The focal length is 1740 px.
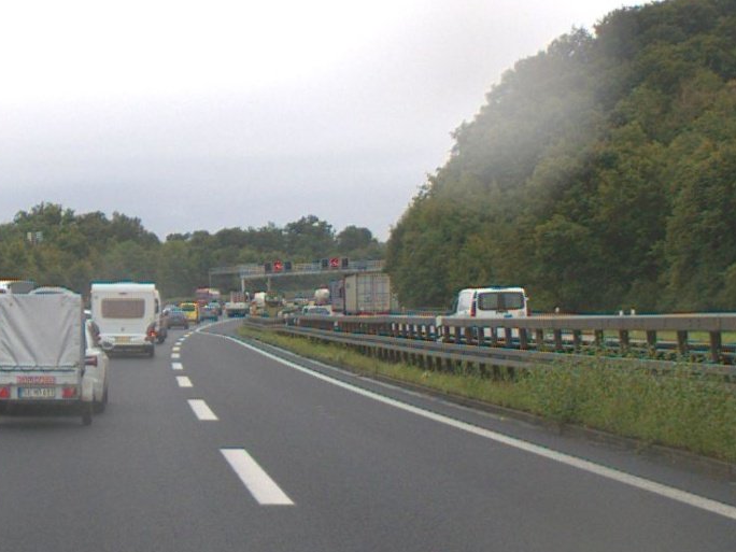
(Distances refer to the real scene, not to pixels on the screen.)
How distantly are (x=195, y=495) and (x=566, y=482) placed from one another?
12.3 ft

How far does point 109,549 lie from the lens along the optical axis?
1140 cm

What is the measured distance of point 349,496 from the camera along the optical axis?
15035 millimetres

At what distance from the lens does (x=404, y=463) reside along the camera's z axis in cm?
1859

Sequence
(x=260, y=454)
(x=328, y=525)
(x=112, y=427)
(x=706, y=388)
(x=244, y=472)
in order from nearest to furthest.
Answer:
1. (x=328, y=525)
2. (x=244, y=472)
3. (x=260, y=454)
4. (x=706, y=388)
5. (x=112, y=427)

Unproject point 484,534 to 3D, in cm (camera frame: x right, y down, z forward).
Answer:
(83, 177, 1270)

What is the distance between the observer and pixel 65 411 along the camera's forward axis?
23.6m

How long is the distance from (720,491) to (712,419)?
3.50m

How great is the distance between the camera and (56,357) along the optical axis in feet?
76.8

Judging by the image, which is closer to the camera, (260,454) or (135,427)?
(260,454)

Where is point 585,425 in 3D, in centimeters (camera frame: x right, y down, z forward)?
(295, 195, 2434)

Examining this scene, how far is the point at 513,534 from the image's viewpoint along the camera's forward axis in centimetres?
1254

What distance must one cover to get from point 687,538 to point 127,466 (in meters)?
6.91

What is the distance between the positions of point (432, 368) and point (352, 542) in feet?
86.5

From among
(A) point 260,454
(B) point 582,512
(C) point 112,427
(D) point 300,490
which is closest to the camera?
(B) point 582,512

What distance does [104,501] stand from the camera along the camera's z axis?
14390mm

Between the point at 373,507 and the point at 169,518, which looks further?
the point at 373,507

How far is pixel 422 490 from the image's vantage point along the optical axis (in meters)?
15.7

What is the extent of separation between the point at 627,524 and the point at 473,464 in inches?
213

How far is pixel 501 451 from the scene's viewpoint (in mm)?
20359

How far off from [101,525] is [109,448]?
7.25 metres

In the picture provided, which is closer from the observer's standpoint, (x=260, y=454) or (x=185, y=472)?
(x=185, y=472)

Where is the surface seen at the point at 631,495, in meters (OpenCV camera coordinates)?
(2.25, 1.81, 15.38)
